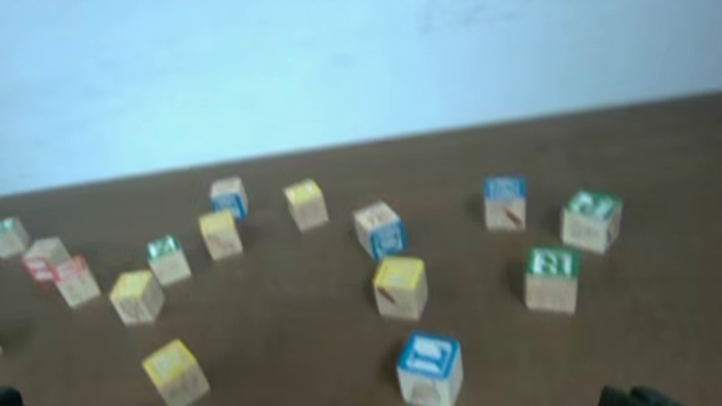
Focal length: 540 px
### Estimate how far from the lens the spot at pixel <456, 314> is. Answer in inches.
Approx. 15.5 inches.

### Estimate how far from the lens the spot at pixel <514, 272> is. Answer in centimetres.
Approx. 42.3 centimetres.

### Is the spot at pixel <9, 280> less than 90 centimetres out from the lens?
Yes.

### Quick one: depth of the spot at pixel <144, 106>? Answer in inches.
Approx. 25.0 inches.

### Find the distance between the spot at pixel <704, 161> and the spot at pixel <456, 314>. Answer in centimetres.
Approx. 27.9 centimetres.

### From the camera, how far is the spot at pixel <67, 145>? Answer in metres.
Approx. 0.668 metres.

